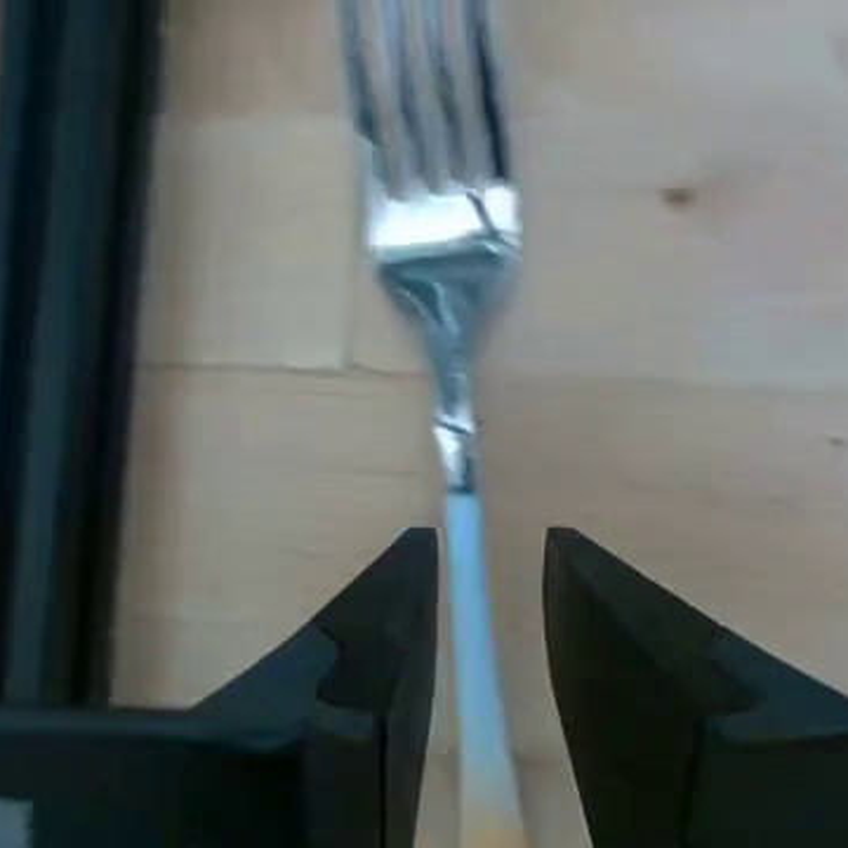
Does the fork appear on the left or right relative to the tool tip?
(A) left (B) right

A

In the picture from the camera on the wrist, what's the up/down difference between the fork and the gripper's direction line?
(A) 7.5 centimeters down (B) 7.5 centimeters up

B

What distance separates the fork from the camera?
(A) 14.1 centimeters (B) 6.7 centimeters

A

